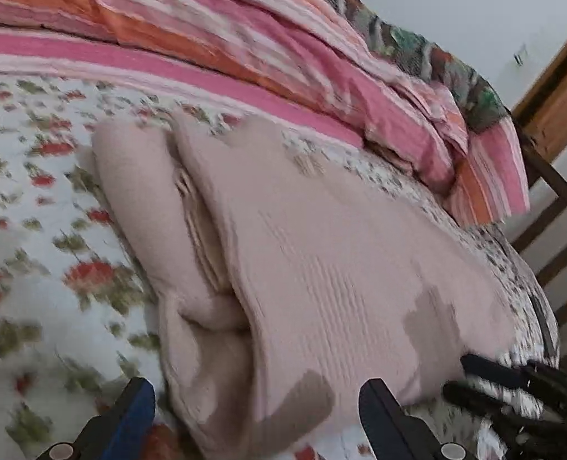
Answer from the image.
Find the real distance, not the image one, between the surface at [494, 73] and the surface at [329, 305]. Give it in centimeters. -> about 152.1 cm
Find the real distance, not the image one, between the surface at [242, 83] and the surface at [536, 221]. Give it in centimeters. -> about 83.0 cm
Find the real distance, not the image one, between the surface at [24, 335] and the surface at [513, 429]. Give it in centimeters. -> about 25.3 cm
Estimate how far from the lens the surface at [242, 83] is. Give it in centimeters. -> about 46.4 cm
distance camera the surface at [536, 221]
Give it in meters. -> about 0.764 m
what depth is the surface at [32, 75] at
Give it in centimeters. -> about 24.3 cm
